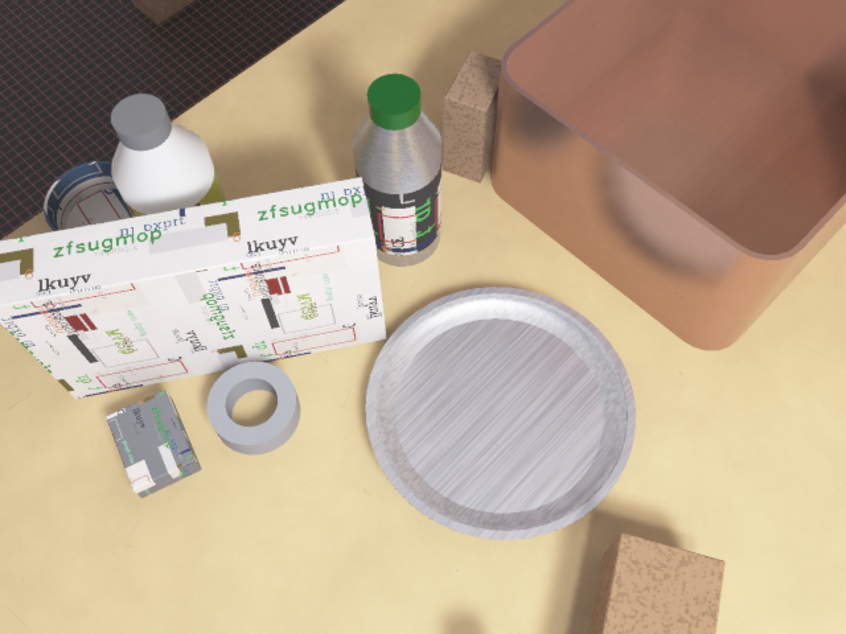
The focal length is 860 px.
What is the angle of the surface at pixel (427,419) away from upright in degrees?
90°.
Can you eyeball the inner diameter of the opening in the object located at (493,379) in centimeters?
15.5 cm.
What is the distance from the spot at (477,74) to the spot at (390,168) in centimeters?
11.4 cm.
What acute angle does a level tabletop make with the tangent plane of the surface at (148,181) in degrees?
60°.
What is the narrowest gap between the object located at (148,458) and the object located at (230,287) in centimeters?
1.4 cm.
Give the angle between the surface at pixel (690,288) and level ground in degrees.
90°.
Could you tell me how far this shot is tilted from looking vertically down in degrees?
27°.
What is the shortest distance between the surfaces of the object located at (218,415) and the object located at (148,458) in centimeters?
1.7 cm.
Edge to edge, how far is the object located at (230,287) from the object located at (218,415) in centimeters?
0.6 cm.
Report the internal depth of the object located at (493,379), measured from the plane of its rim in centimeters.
1.1 cm.
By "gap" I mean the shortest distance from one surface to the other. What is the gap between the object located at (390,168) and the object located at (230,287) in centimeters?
1.9 cm.
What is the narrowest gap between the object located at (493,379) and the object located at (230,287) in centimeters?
0.6 cm.
